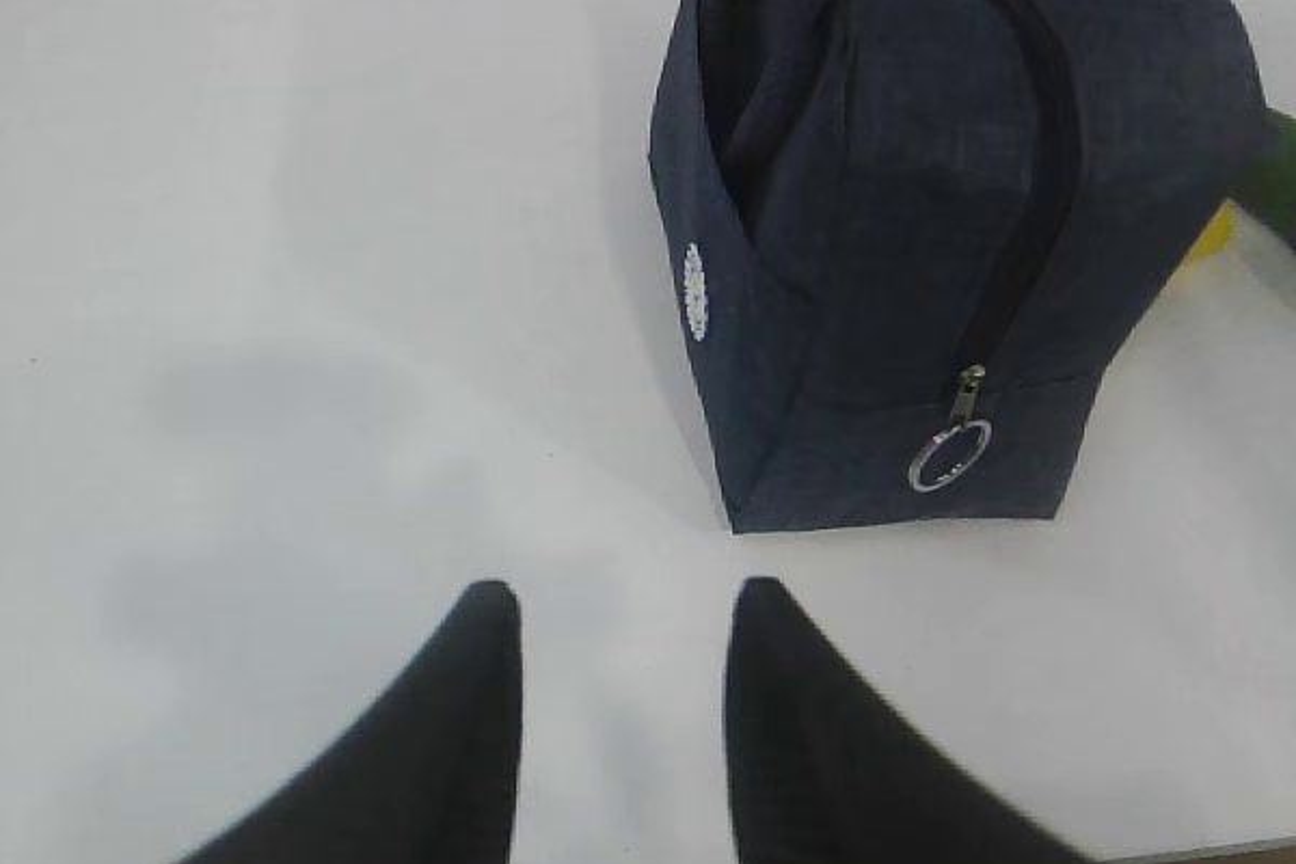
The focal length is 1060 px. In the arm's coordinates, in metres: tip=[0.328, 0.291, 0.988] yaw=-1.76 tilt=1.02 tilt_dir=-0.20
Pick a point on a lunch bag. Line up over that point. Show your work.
Lunch bag: pixel (929, 173)
Spot straight below the gripper: below the picture
Error right in the picture ~ 0.079 m
Error up in the picture ~ 0.154 m
Picture right, in the arm's axes = (cos(yaw), sin(yaw)) = (cos(-1.76), sin(-1.76)) = (-0.188, -0.982)
Picture up, in the arm's axes = (-sin(yaw), cos(yaw)) = (0.982, -0.188)
Move = error right * picture right + error up * picture up = 0.079 * (-0.188, -0.982) + 0.154 * (0.982, -0.188) = (0.136, -0.107) m
Target = tip + move = (0.328, 0.291) + (0.136, -0.107) = (0.464, 0.184) m
Length of the move = sqrt(0.136**2 + (-0.107)**2) = 0.173 m
Already lined up (within 0.02 m)? 0.173 >= 0.02, so no
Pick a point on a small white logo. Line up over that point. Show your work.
Small white logo: pixel (694, 290)
Spot straight below the gripper: below the picture
Error right in the picture ~ 0.031 m
Error up in the picture ~ 0.209 m
Picture right, in the arm's axes = (cos(yaw), sin(yaw)) = (cos(-1.76), sin(-1.76)) = (-0.188, -0.982)
Picture up, in the arm's axes = (-sin(yaw), cos(yaw)) = (0.982, -0.188)
Move = error right * picture right + error up * picture up = 0.031 * (-0.188, -0.982) + 0.209 * (0.982, -0.188) = (0.199, -0.070) m
Target = tip + move = (0.328, 0.291) + (0.199, -0.070) = (0.527, 0.221) m
Length of the move = sqrt(0.199**2 + (-0.070)**2) = 0.211 m
Already lined up (within 0.02 m)? 0.211 >= 0.02, so no
